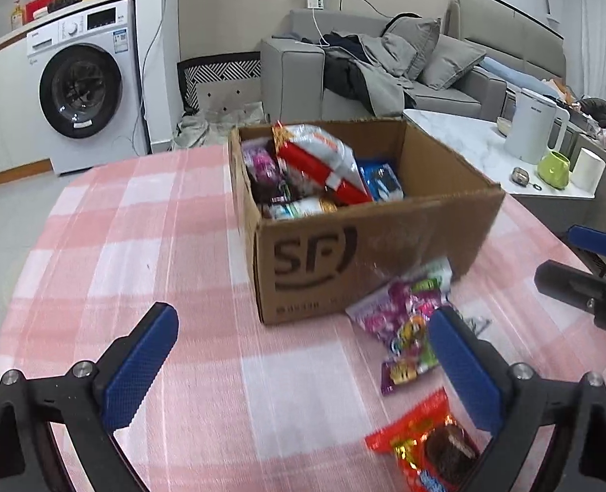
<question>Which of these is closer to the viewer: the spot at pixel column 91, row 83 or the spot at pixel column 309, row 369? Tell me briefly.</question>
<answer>The spot at pixel column 309, row 369, I think.</answer>
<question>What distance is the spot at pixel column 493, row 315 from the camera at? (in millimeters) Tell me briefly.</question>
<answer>Maybe 272 millimeters.</answer>
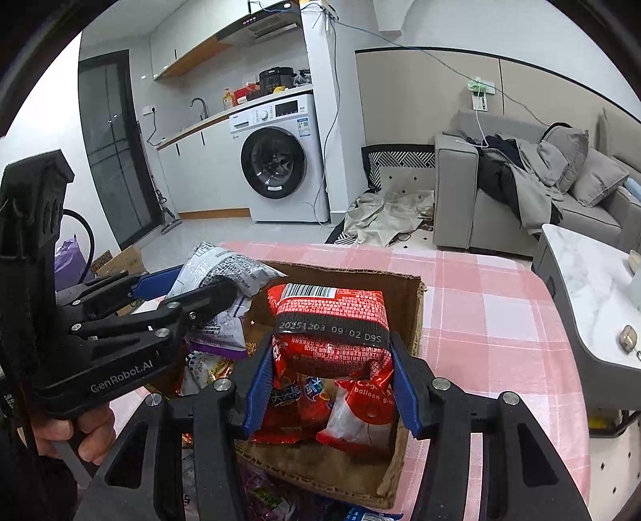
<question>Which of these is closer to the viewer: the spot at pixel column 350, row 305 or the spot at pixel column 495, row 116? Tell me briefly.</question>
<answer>The spot at pixel column 350, row 305, I think.</answer>
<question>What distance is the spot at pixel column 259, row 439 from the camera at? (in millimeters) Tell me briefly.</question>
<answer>Maybe 197 millimeters.</answer>
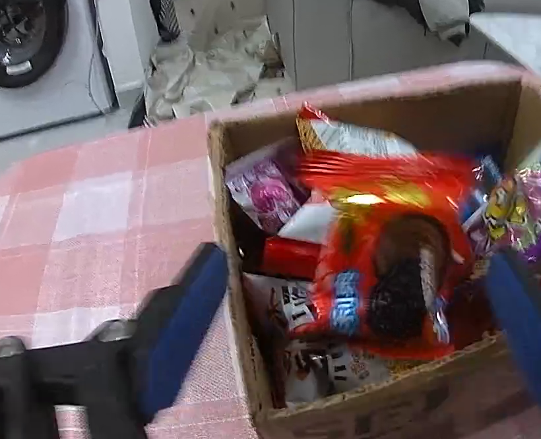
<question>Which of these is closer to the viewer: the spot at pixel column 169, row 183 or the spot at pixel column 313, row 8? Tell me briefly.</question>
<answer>The spot at pixel column 169, row 183, I think.</answer>
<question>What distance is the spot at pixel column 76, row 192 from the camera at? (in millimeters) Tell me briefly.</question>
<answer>Maybe 450 millimeters.</answer>
